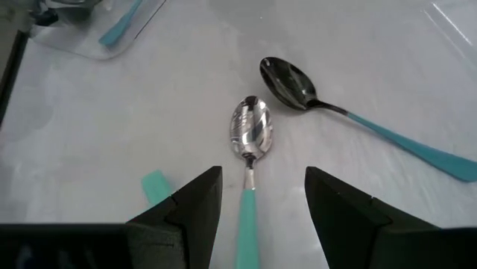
How far do the arm's fingertips sit from the spoon seen at 288,83? Roughly is fine.
Answer: The spoon seen at 288,83 is 13 centimetres away.
In which lateral direction, left or right, does the teal handle seen at 451,164 sit relative to the gripper?
Answer: Right!
What advance is still needed to bring the fingertips level with the teal handle seen at 451,164? Roughly is fine.
Answer: It's 8 centimetres.
